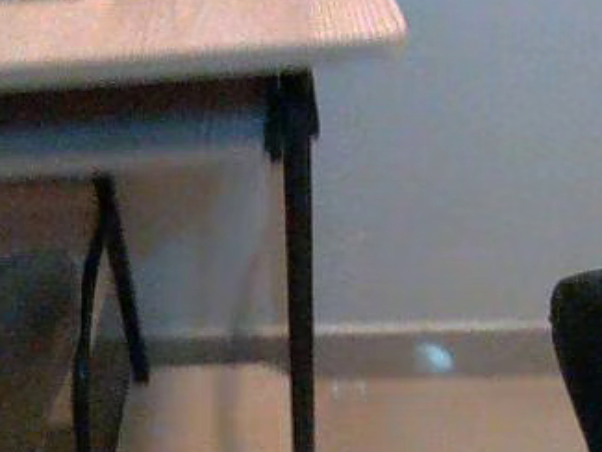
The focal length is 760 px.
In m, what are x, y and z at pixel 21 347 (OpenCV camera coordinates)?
(-0.030, 0.013, 0.078)

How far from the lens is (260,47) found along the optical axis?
400 millimetres

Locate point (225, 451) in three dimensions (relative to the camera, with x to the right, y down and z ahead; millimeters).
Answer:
(-100, 295, 971)

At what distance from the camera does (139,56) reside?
0.39 m

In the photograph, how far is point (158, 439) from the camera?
980 mm

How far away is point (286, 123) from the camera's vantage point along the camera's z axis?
0.45m

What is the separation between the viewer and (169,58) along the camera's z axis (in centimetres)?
39.7

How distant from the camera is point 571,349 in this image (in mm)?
99

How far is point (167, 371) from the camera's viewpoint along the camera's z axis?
3.569 ft

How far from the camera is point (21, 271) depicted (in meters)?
0.09

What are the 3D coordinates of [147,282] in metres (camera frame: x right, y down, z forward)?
(-0.211, 0.078, 1.010)

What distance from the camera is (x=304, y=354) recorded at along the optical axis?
65.7 centimetres
